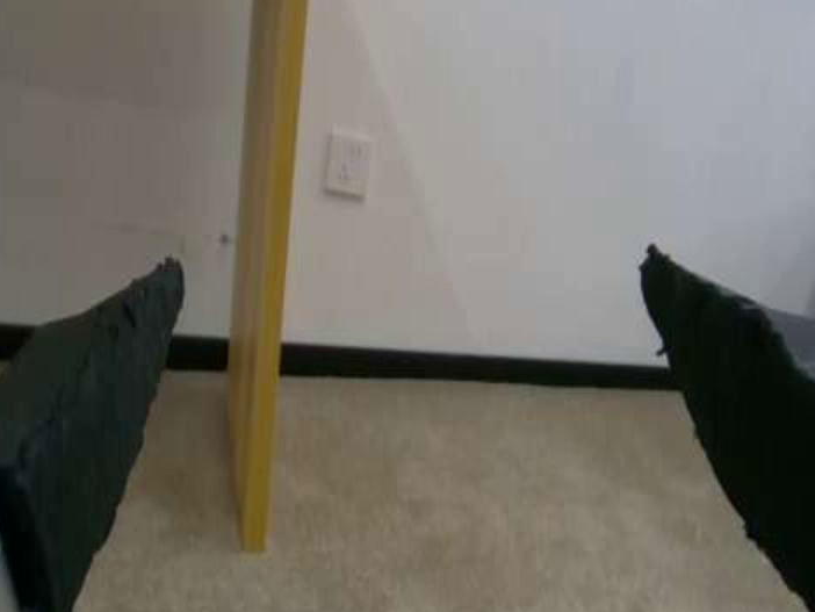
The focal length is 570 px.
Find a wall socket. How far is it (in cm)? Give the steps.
Location: (352, 149)
Endpoints: (327, 161), (371, 166)
Size in the image = sqrt((371 - 327)^2 + (166 - 161)^2) = 44 px
Real size ≈ 8.8 cm
Distance from the camera = focal length * real size / size in the image = 570 * 8.8 / 44 = 114.0 cm
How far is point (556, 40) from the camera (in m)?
1.18
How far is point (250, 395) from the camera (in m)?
0.70
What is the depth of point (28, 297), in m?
1.00
